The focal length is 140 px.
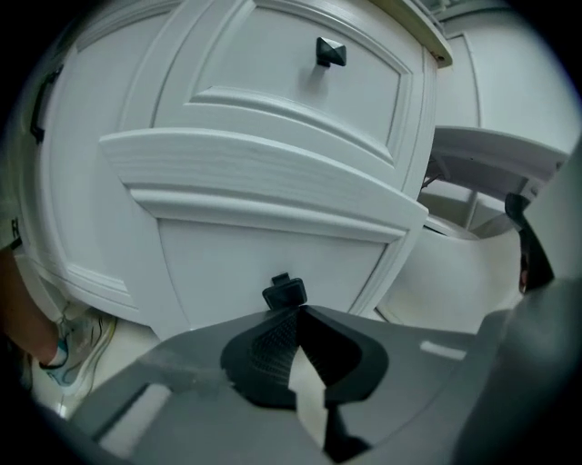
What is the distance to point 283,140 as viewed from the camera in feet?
0.313

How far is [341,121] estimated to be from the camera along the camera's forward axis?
0.105 meters

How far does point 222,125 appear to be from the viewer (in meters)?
0.081

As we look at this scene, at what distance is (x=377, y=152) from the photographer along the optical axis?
120mm

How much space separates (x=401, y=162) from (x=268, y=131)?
16.0 centimetres

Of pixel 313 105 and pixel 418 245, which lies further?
pixel 418 245

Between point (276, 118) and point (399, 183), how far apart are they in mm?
162

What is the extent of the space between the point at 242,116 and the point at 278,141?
34 millimetres

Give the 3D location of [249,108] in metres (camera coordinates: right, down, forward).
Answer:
(-0.033, -0.095, 0.081)

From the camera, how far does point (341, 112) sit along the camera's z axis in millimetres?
101

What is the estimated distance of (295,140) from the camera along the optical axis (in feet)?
0.321

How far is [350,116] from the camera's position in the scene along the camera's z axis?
0.104 metres

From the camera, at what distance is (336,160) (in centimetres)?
11.2

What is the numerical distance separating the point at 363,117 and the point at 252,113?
10.8cm

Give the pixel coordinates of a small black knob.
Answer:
(284, 292)

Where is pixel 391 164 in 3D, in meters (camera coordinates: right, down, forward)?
(0.115, -0.080, 0.131)
